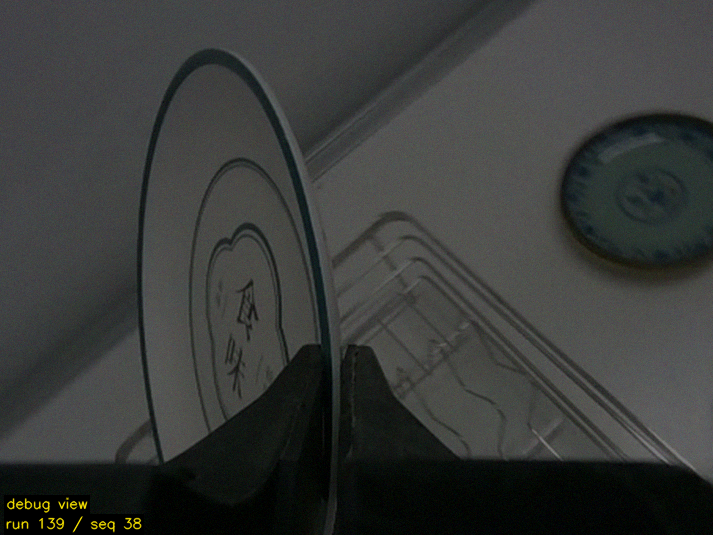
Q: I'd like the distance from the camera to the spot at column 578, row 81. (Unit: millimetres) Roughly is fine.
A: 606 mm.
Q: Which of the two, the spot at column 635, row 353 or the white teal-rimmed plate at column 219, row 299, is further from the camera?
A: The spot at column 635, row 353.
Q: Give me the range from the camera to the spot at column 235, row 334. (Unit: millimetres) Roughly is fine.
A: 201 mm.
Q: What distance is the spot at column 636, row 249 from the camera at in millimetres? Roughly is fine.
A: 493 mm.
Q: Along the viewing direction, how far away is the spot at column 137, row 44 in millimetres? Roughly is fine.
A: 551 mm.
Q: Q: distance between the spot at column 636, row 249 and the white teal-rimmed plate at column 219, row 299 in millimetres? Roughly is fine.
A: 395 mm.
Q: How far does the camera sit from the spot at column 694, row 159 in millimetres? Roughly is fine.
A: 513 mm.
